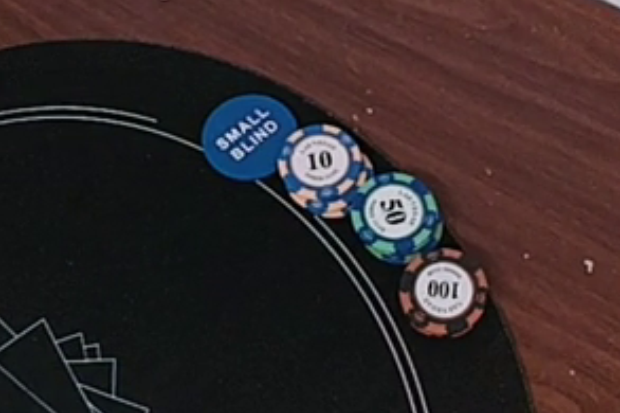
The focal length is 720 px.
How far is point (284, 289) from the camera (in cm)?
32.9
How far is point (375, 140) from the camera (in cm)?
36.5
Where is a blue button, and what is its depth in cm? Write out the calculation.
Pixel: (246, 132)
Endpoints: (207, 118), (281, 151)
Size in the image = √((281 - 207)² + (151 - 118)²) = 81 px
True size ≈ 4.3 cm
Depth = focal length · true size / size in the image = 720 · 4.3 / 81 = 38.2 cm
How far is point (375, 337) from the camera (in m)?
0.319
